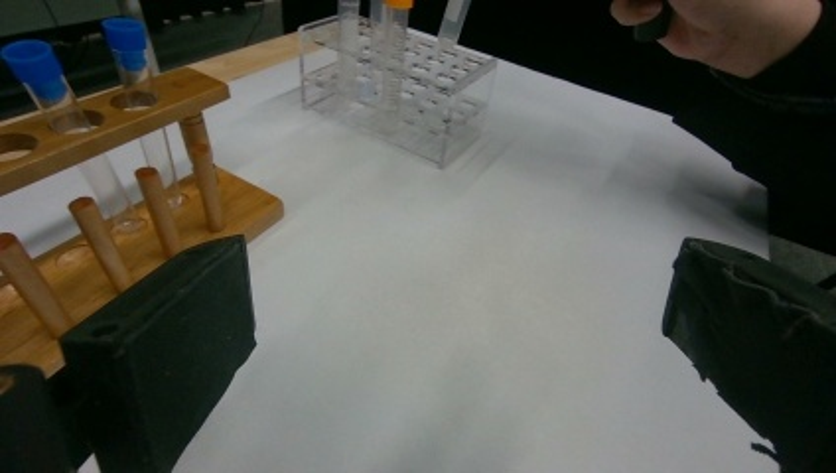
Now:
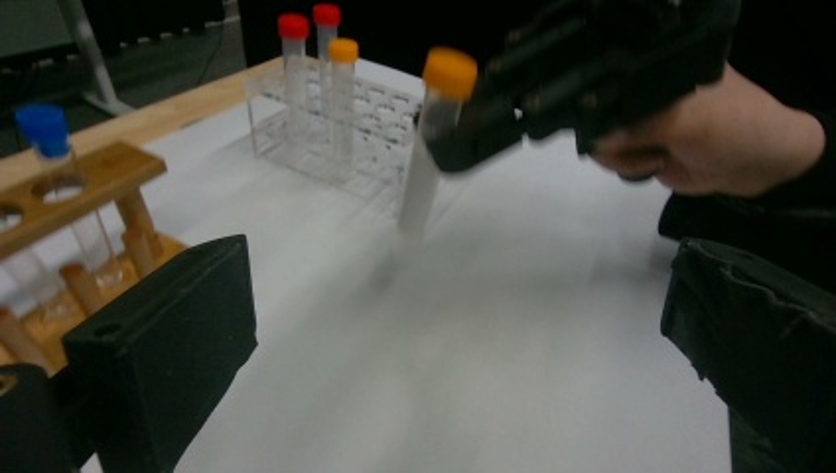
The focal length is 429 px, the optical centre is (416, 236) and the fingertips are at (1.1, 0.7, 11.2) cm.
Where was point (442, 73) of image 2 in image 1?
out of view
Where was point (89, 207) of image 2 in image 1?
[159, 124]
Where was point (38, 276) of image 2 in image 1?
[111, 186]
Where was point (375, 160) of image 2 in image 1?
[422, 113]
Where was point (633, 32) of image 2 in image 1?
out of view
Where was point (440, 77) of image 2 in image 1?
out of view
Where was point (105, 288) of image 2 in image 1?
[171, 208]
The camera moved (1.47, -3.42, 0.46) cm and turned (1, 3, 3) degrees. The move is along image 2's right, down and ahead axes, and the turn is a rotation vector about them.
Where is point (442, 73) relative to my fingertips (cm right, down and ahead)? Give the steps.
Same point in image 1: out of view, so can't triangulate
Depth by eye ≈ 16.8 cm
Right of the camera = (x - centre x) · depth / focal length = (442 - 416) · 16.8 / 429 = 1.0 cm
Down from the camera = (y - centre y) · depth / focal length = (73 - 236) · 16.8 / 429 = -6.4 cm
From the fingertips = (right, down, depth) - fingertips = (1.0, -6.4, 16.8) - (1.1, 0.7, 11.2) = (-0.1, -7.1, 5.6) cm
Would closing now pinch that exact spot? no
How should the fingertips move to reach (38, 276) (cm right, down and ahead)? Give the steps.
Same point in image 1: (111, 186)
Lens distortion: small
Corrected for the turn = (111, 186) rotated by (-1, -3, -3) degrees = (74, 209)
Parallax in y = 209 - 276 = -67 px
Pixels from centre = 209 - 236 = -27 px
Depth = (focal length · move down - pixels from centre · move ahead) / parallax = (429 · (-3.42) - (-27) · 0.46) / (-67) = (-1467.18 - (-12.42)) / (-67) = -1454.76 / (-67) = 21.7 cm
Right of the camera ≈ -19.3 cm
Down from the camera ≈ 2.1 cm
From the fingertips = (right, down, depth) - fingertips = (-19.3, 2.1, 21.7) - (1.1, 0.7, 11.2) = (-20.4, 1.4, 10.5) cm
Would closing now pinch that exact spot? no
